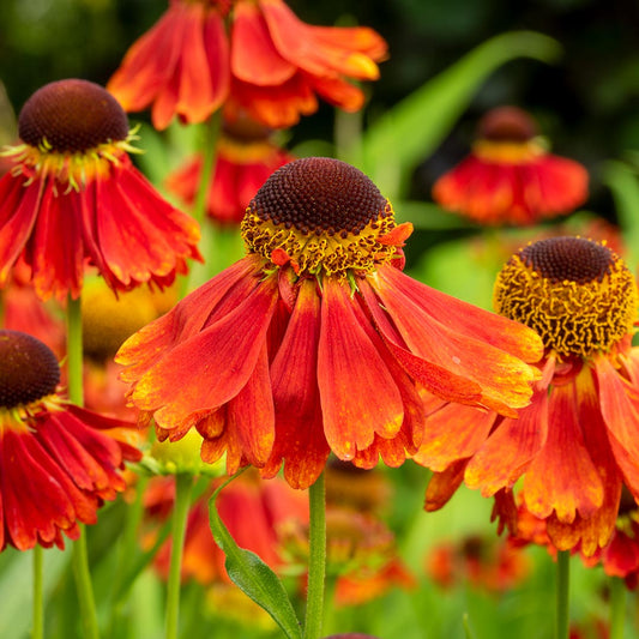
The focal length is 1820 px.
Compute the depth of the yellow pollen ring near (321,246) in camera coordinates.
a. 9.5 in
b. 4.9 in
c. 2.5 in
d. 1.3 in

a. 9.5 in

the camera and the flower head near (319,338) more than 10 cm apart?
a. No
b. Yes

b. Yes

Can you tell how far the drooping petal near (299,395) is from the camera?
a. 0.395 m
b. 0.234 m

b. 0.234 m

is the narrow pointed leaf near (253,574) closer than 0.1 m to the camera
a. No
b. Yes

a. No

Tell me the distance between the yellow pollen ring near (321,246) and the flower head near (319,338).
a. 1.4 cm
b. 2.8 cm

a. 1.4 cm

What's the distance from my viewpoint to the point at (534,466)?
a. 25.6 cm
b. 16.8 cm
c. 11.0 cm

a. 25.6 cm

